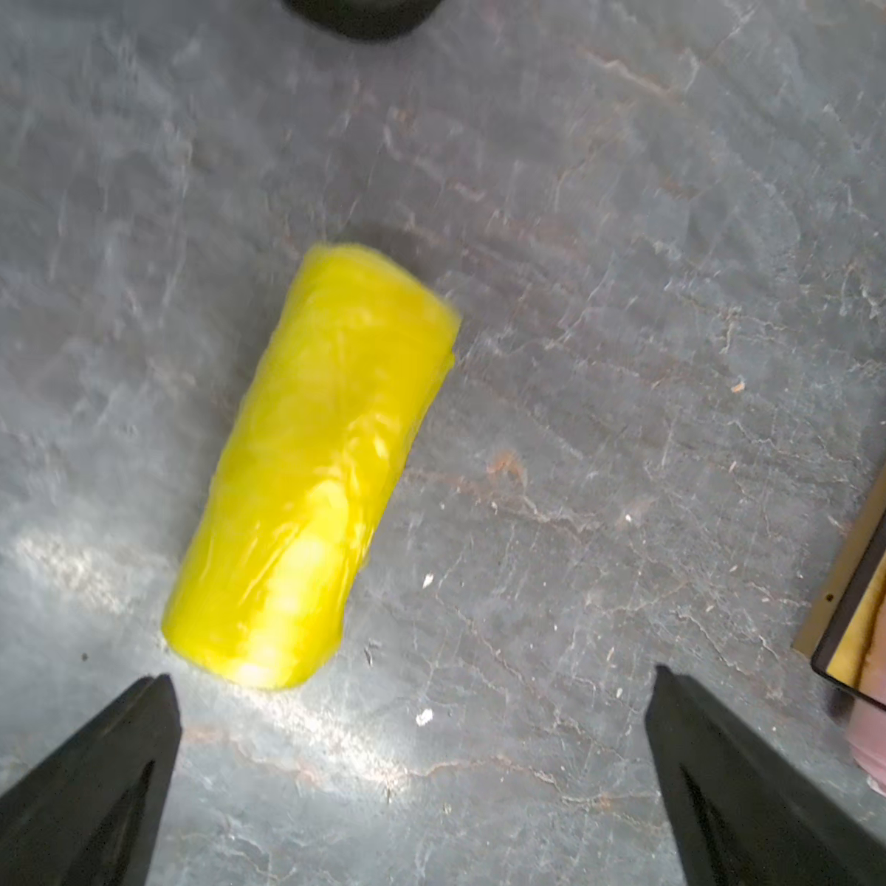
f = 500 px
Prompt: how much further forward from the jaw tips to the loose yellow roll seen at x=315, y=469
Tell me briefly.
Response: Approx. 0.071 meters.

Prompt: What direction, left or right, puts the gripper in line with the loose yellow roll seen at x=315, y=469? Tell me briefly.
Response: Left!

